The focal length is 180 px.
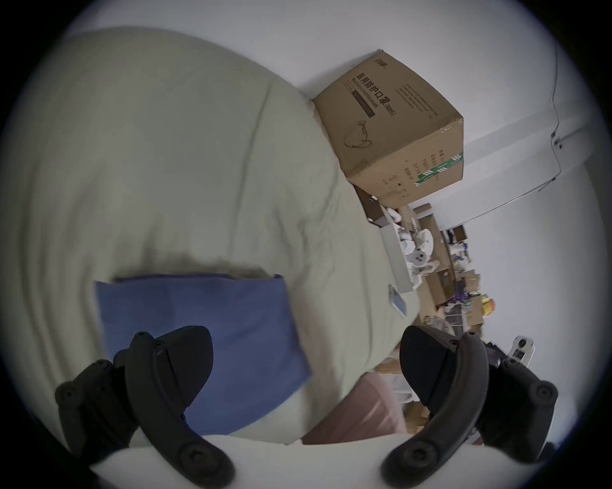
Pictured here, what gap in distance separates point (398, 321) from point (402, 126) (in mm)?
690

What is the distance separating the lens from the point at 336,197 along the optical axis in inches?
19.69

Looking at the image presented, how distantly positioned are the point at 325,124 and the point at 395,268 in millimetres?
715

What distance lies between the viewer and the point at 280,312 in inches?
8.82

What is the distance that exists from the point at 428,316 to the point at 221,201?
4.400 feet

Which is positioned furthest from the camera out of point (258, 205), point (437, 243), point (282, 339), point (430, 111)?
point (437, 243)

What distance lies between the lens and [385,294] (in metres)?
0.532

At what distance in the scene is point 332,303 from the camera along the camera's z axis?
339 mm

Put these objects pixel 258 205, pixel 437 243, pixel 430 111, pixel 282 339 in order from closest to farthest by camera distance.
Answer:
pixel 282 339 → pixel 258 205 → pixel 430 111 → pixel 437 243

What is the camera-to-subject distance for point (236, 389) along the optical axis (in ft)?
0.487

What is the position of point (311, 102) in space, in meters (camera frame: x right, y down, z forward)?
(0.028, -0.754, 0.759)

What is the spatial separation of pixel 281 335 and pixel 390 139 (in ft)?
2.176

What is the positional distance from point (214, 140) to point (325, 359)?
43.2cm

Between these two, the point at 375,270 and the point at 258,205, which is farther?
the point at 375,270

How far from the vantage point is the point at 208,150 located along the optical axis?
24.3 cm

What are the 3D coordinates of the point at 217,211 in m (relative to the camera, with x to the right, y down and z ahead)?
(-0.123, -0.047, 0.229)

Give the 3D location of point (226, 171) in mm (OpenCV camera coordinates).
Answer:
(-128, -119, 258)

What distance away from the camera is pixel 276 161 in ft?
1.178

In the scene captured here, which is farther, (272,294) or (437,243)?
(437,243)

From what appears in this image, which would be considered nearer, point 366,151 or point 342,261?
point 342,261

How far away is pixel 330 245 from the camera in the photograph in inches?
15.56

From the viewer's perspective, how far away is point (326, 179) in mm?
501

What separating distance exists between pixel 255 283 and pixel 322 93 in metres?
1.046
